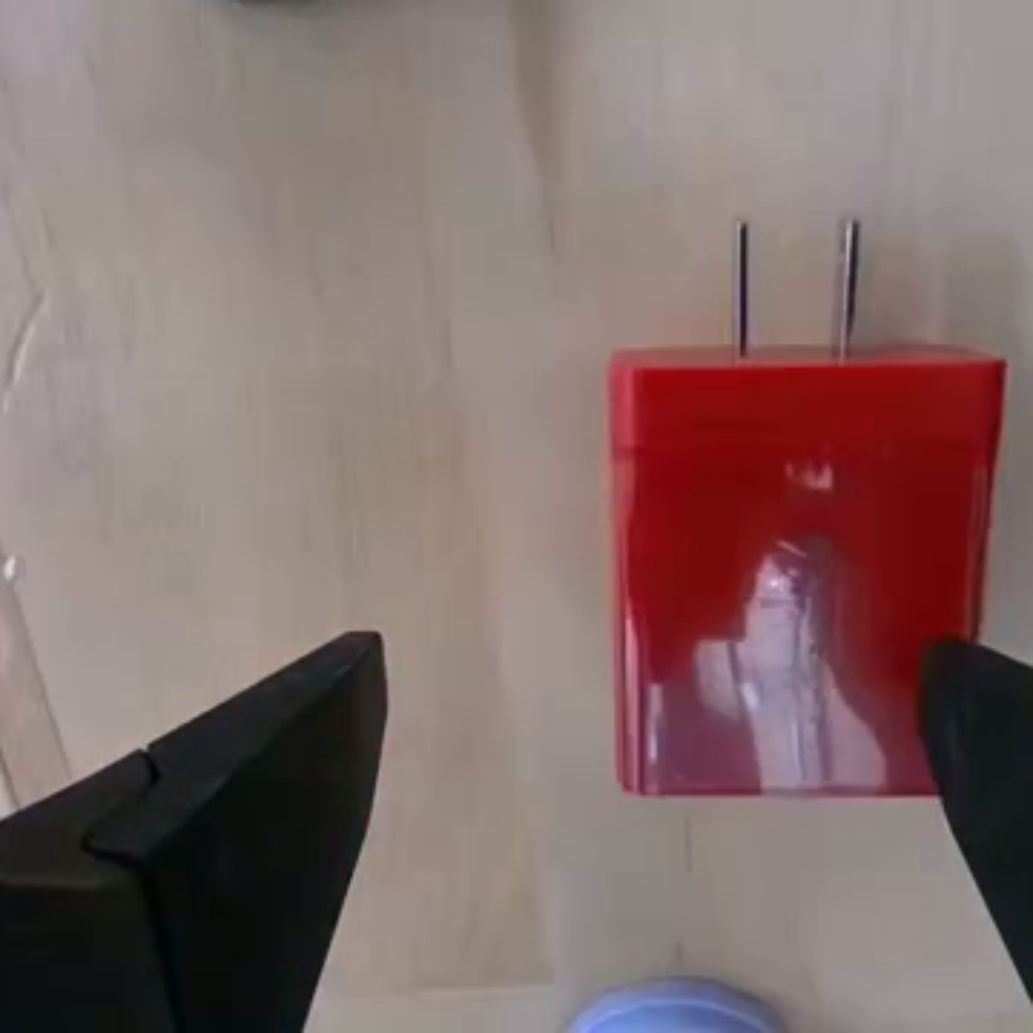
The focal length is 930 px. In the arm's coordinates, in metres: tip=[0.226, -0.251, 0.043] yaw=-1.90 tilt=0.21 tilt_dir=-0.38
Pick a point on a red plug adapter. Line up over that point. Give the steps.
Red plug adapter: pixel (804, 560)
Going straight down, the gripper lands at: (640, 667)
Error right in the picture ≈ 0.020 m
Error up in the picture ≈ 0.014 m
Picture right, in the arm's axes = (cos(yaw), sin(yaw)) = (cos(-1.90), sin(-1.90)) = (-0.323, -0.946)
Picture up, in the arm's axes = (-sin(yaw), cos(yaw)) = (0.946, -0.323)
Move = error right × picture right + error up × picture up = 0.020 × (-0.323, -0.946) + 0.014 × (0.946, -0.323) = (0.007, -0.023) m
Goal = tip + move = (0.226, -0.251) + (0.007, -0.023) = (0.233, -0.274) m
Distance to move = √(0.007² + (-0.023)²) = 0.024 m
Lined up to begin with (within 0.02 m)? 0.024 ≥ 0.02, so no
